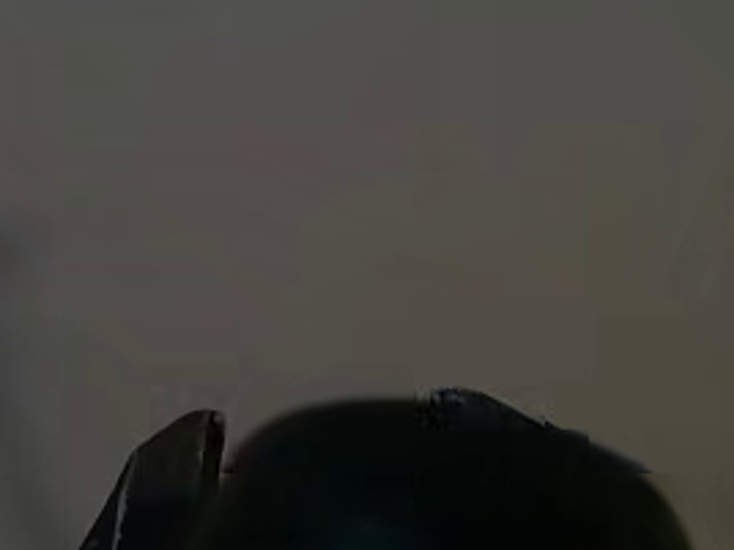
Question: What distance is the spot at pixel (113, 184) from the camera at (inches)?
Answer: It's 13.1 in away.

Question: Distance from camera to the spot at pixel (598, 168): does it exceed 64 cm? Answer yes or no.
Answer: no

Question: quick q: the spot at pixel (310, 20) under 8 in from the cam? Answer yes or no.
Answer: no

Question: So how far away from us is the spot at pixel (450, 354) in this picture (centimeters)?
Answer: That's 38.1 cm.

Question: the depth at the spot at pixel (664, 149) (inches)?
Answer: It's roughly 11.6 in from the lens.

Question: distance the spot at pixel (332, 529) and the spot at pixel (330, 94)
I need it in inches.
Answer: I'd say 9.1 in.

